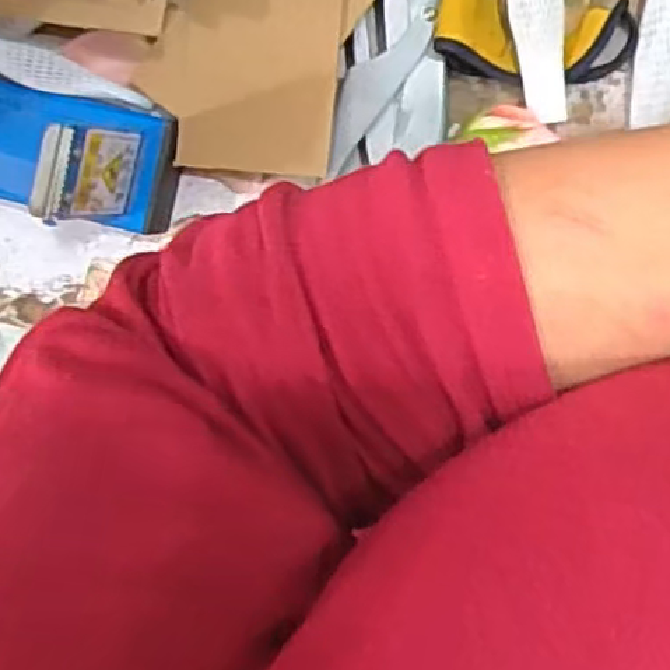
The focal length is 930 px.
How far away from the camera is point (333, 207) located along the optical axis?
0.741ft

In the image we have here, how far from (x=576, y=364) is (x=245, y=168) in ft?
0.982

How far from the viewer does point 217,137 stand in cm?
47.4

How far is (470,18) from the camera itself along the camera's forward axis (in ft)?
1.425

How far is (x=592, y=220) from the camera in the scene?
7.72 inches

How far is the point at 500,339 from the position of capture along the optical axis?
0.210m

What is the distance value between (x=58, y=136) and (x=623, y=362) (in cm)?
27.5

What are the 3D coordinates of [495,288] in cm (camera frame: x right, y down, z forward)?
(3.6, -1.1, 20.6)

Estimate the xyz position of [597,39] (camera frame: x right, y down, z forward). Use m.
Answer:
(0.127, -0.143, 0.433)

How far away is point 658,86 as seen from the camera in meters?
0.438

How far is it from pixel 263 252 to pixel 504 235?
5.9cm

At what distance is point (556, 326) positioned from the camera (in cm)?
20.5

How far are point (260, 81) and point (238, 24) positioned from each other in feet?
0.105

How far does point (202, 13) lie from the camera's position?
46.5cm

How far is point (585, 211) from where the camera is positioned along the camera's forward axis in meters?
0.197

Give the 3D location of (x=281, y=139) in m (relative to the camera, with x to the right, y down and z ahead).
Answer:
(-0.026, -0.100, 0.465)
